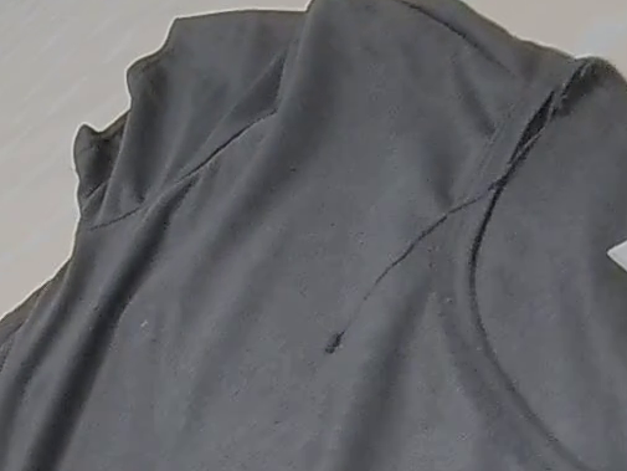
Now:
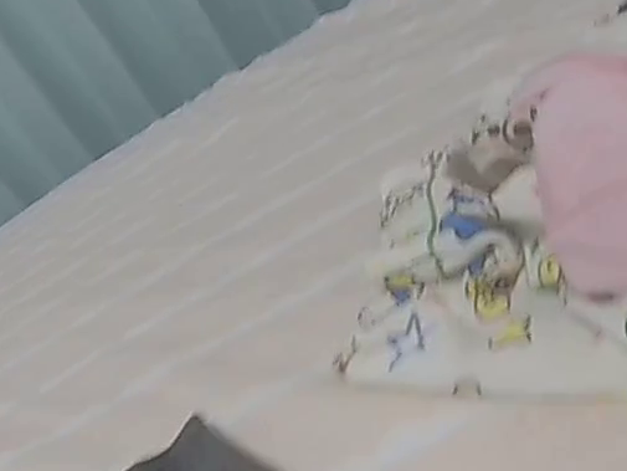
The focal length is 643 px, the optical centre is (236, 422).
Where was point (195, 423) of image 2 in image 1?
[179, 21]
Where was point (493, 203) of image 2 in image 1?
out of view
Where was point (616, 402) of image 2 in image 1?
out of view
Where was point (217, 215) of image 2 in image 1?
out of view
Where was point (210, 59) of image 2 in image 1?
out of view
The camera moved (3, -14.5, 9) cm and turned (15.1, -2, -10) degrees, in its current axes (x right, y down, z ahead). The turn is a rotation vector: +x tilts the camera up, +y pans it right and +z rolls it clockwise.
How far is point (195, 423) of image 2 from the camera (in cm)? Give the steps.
Match in image 1: (179, 21)
Lens distortion: too large to triangulate
Depth ≈ 33.4 cm
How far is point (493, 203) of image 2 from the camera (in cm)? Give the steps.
Match in image 1: out of view, so can't triangulate
Depth ≈ 26.7 cm
